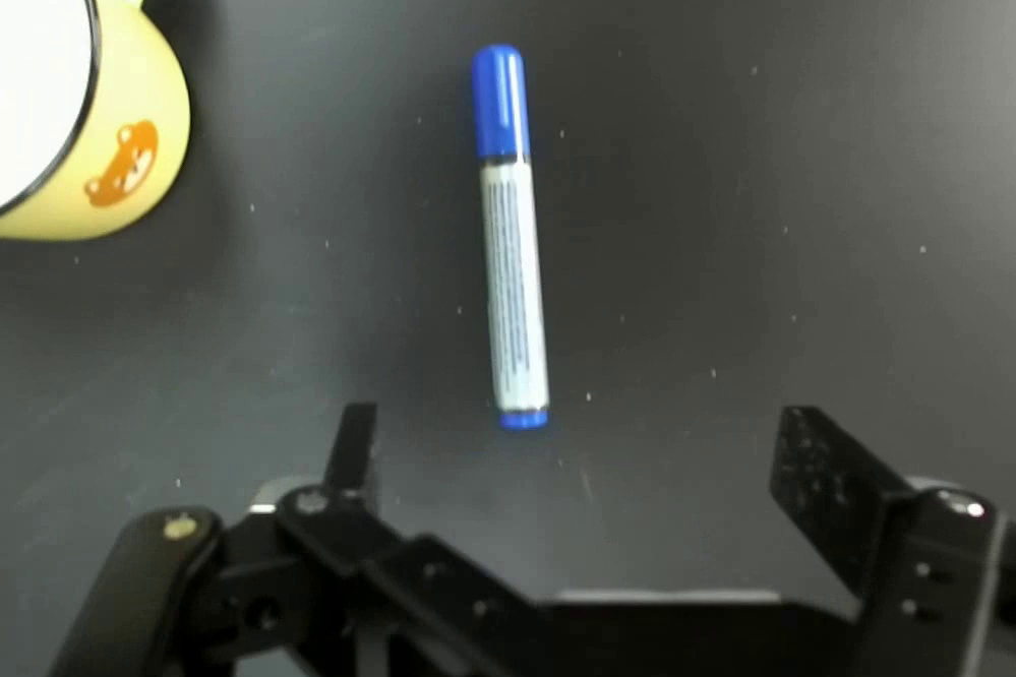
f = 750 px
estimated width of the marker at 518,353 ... 1.7 centimeters.
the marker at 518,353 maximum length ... 13.0 centimeters.
